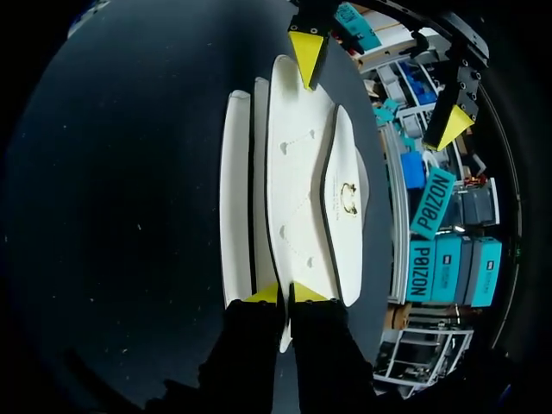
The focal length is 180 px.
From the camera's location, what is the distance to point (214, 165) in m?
0.123

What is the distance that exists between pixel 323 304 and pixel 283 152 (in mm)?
87

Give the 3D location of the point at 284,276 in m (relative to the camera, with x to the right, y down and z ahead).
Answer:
(-0.001, 0.036, 0.102)

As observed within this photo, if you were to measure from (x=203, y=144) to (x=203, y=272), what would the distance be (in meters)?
0.091

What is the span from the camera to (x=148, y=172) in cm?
8.9

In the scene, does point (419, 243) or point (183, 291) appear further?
point (419, 243)

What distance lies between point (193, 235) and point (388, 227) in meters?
0.462

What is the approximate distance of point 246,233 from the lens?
0.135m

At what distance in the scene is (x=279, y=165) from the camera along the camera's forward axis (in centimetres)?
10.5

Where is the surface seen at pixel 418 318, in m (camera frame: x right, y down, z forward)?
(1.827, 1.439, 1.695)

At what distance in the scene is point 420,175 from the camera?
71.8 cm

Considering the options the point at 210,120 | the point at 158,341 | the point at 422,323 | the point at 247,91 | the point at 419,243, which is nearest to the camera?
the point at 158,341

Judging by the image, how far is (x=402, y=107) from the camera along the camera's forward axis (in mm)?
2050

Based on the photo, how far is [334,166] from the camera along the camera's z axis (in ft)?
0.478

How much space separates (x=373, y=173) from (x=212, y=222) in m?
0.364

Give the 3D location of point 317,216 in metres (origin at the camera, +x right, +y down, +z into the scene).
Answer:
(0.024, 0.001, 0.133)

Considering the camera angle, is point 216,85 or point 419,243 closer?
point 216,85

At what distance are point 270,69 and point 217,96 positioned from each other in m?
0.096

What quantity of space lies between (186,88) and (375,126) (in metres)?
0.526

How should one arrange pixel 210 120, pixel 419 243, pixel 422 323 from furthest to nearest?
pixel 422 323 → pixel 419 243 → pixel 210 120

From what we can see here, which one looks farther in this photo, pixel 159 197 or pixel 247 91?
pixel 247 91

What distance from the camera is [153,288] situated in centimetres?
8.5

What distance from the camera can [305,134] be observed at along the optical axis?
125 mm
